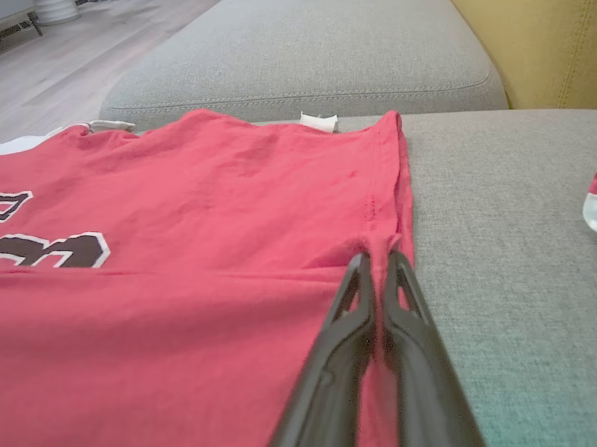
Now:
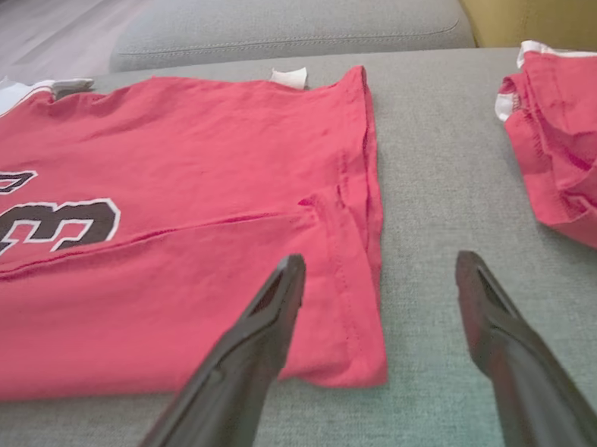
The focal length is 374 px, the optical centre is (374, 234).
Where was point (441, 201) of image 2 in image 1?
[528, 387]
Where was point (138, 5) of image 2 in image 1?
[153, 49]
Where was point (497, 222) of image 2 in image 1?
out of view
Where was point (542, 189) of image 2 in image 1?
out of view
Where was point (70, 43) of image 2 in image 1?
[82, 85]
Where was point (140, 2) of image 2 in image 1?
[155, 46]
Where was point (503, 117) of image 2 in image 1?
out of view
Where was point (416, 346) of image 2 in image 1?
out of view
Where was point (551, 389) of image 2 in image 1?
on the gripper
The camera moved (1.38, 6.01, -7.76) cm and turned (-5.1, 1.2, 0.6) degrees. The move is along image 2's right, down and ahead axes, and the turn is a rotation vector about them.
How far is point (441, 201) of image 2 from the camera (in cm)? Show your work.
Match in image 1: (528, 387)
Lens distortion: small
Without the rotation = (528, 387) rotated by (5.1, -1.2, -0.6) degrees = (516, 347)
Shift in y = 347 - 201 = 146 px
Pixels from centre = 347 - 234 = 113 px
Depth = (focal length * move down - pixels from centre * move ahead) / shift = (374 * 6.01 - 113 * (-7.76)) / 146 = (2247.74 - (-876.88)) / 146 = 3124.62 / 146 = 21.4 cm
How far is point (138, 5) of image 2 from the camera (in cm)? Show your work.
Match in image 1: (153, 49)
Lens distortion: too large to triangulate
Depth by eye ≈ 178.3 cm
